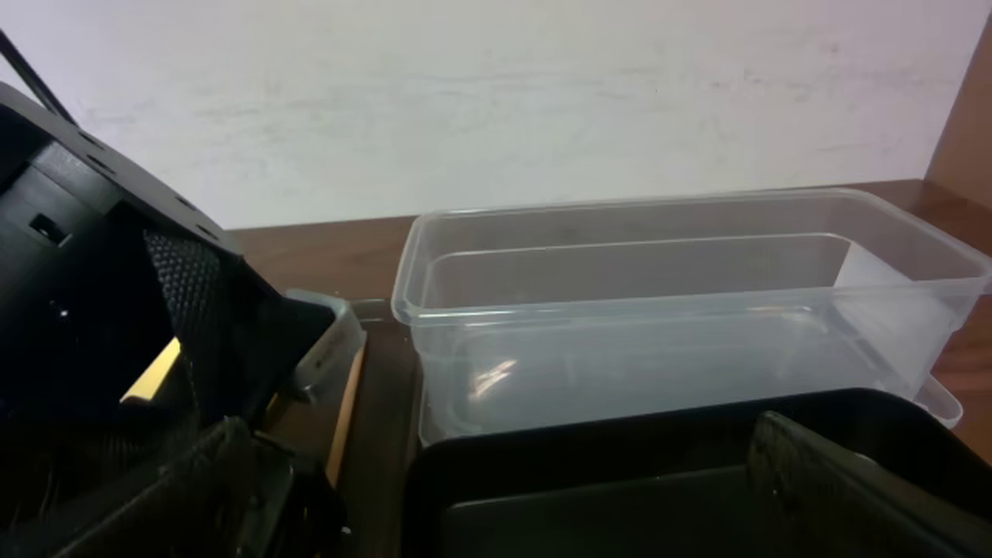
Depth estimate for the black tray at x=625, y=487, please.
about 0.270 m
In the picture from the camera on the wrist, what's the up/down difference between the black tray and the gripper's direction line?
down by 0.144 m
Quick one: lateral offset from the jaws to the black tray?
right by 0.072 m
